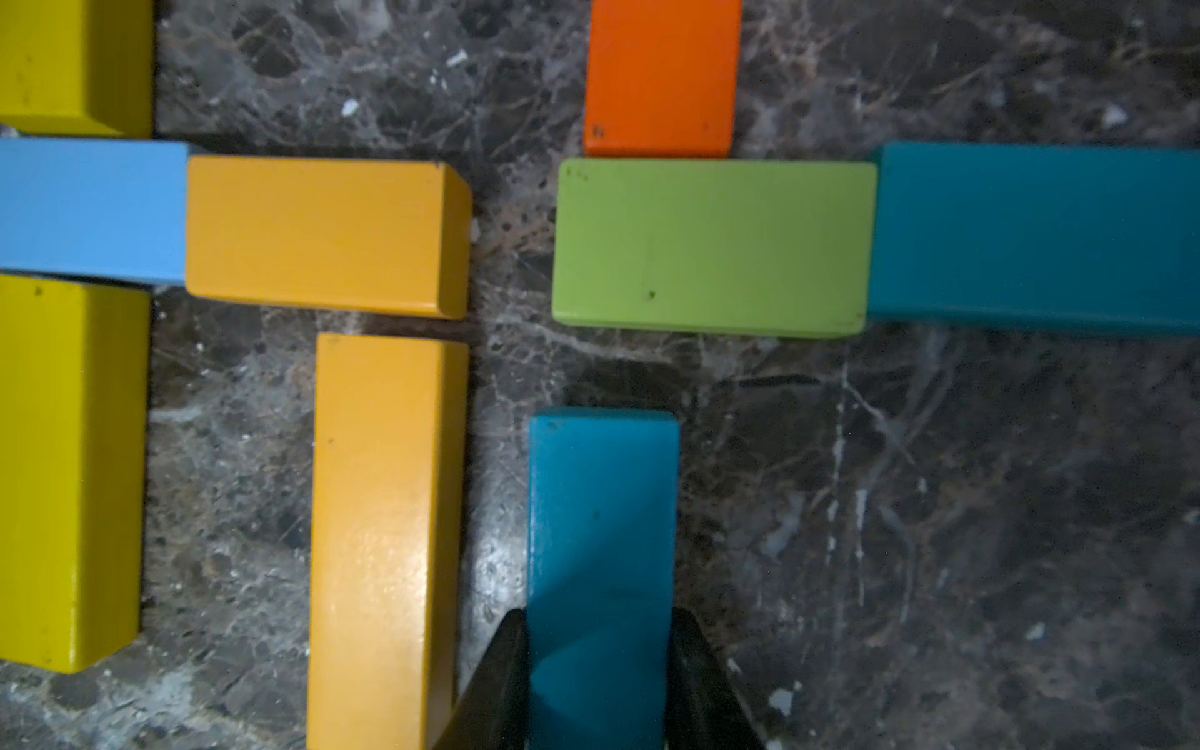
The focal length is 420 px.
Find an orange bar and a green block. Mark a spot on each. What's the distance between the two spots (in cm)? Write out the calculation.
Orange bar: at (664, 45), depth ≈ 8.2 cm
Green block: at (694, 245), depth ≈ 8.2 cm
Gap across the image ≈ 3.7 cm
Depth gap = 8.2 − 8.2 = 0.0 cm
Straight-line distance = √(gap across the image² + depth gap²) = √(3.7² + 0.0²) = 3.7 cm
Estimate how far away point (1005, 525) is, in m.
0.09
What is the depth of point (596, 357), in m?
0.10
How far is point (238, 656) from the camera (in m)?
0.12
